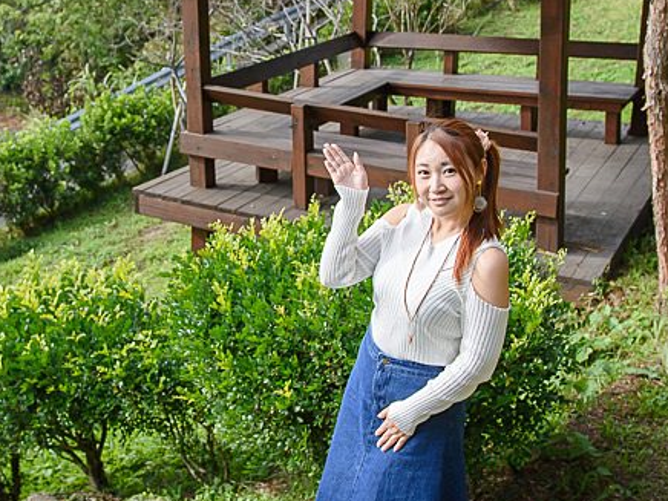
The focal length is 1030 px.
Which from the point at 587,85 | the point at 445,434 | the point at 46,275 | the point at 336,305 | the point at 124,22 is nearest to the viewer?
the point at 445,434

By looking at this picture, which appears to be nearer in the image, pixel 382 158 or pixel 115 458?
pixel 115 458

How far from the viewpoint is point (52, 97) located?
20.6 meters

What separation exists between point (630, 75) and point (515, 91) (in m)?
6.29

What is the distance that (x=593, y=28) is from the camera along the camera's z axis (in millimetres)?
14382

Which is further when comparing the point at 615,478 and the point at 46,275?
the point at 46,275

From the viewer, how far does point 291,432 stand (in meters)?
3.91

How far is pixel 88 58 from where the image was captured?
16.2 metres

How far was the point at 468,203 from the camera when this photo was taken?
8.76 feet

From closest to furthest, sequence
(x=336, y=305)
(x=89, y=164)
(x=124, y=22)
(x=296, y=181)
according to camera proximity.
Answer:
1. (x=336, y=305)
2. (x=296, y=181)
3. (x=89, y=164)
4. (x=124, y=22)

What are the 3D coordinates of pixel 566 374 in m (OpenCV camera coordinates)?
(0.93, 0.49, 4.34)

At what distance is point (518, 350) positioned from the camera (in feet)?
12.3

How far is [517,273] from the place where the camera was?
14.0 ft

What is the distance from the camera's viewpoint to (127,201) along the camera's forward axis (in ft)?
38.5

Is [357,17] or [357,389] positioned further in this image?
[357,17]

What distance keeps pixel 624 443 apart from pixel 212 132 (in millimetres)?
4029

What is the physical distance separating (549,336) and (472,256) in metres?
1.41

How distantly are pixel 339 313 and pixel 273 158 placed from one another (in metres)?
3.46

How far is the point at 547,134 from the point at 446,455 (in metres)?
3.54

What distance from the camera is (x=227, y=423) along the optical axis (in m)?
3.99

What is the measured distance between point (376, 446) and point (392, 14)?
12.5 m

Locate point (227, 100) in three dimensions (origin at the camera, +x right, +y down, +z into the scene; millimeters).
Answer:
(-749, -1056, 7131)

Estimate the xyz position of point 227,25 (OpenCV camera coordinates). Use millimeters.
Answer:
(-1527, -3233, 14465)
